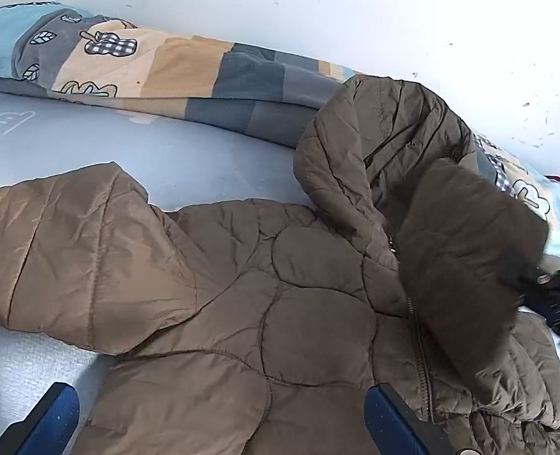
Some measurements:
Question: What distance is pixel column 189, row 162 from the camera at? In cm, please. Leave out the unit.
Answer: 45.9

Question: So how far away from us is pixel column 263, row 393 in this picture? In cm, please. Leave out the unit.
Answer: 20.1

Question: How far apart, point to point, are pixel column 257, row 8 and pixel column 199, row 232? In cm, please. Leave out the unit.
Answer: 82.1

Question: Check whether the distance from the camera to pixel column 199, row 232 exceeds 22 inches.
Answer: no

